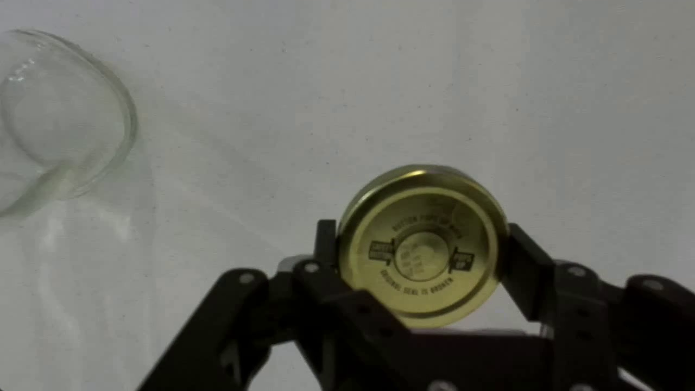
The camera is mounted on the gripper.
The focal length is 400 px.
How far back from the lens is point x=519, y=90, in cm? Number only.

26.3

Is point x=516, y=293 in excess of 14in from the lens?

No

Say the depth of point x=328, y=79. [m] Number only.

0.252

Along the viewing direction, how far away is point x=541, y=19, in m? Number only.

0.249

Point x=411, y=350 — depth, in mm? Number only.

79

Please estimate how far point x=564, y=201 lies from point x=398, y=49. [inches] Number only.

6.4

